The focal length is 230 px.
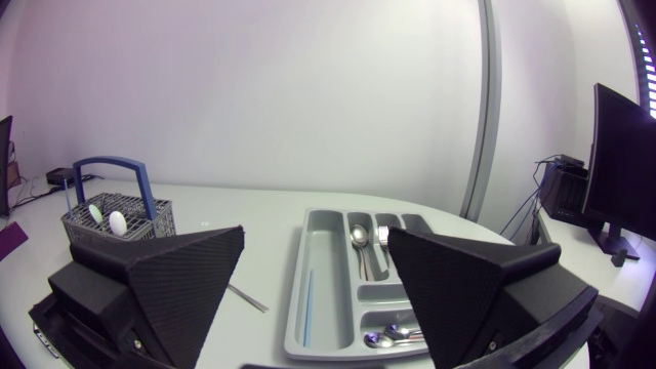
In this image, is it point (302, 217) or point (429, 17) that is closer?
point (302, 217)

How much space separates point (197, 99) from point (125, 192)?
0.443m

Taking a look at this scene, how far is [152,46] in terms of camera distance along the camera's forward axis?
2.031 ft

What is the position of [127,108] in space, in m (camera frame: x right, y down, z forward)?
(-0.770, -0.261, 0.679)

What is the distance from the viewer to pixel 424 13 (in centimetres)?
65.6

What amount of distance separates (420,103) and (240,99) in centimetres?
63.1

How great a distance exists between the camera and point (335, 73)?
2.344 feet

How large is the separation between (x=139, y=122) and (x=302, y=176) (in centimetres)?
68.9

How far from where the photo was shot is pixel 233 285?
13.50 inches

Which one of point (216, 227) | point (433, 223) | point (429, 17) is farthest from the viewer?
point (429, 17)

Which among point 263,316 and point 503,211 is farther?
point 503,211

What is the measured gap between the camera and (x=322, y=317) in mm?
295

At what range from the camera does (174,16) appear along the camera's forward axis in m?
0.594

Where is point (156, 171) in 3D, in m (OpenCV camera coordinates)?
(-0.644, -0.004, 0.765)

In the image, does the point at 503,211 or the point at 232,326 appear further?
the point at 503,211

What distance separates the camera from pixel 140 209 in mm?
319

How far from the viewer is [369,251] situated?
0.457 m

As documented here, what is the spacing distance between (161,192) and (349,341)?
75.9 centimetres

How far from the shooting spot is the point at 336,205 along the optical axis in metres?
0.702

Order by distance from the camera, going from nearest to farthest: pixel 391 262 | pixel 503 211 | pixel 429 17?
1. pixel 391 262
2. pixel 429 17
3. pixel 503 211

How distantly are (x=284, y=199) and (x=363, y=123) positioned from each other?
1.196ft

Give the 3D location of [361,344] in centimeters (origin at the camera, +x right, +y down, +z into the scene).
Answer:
(5.0, 20.2, 21.5)

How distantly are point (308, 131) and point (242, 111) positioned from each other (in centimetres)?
23.2
